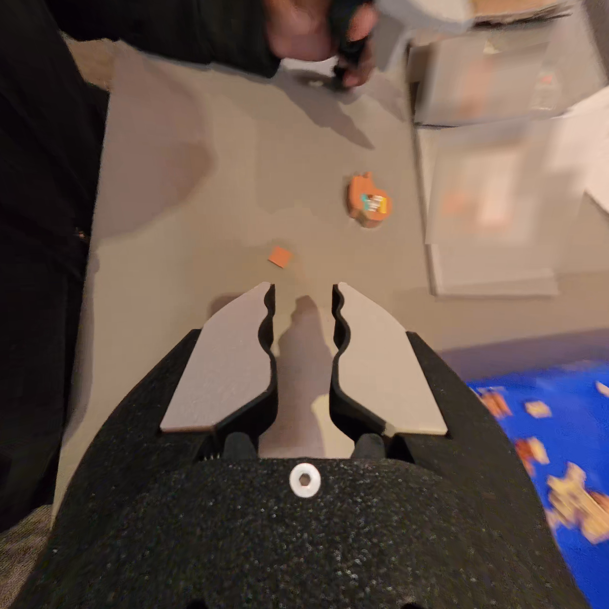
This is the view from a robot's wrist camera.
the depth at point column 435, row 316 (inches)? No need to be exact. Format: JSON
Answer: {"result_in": 9}
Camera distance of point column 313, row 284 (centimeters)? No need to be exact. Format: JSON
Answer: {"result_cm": 23}
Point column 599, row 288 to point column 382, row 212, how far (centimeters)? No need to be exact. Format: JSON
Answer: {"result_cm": 24}
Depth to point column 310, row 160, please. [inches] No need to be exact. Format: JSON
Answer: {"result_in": 10}
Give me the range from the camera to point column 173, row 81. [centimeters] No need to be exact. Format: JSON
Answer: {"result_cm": 25}
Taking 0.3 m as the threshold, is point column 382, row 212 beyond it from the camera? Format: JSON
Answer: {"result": false}
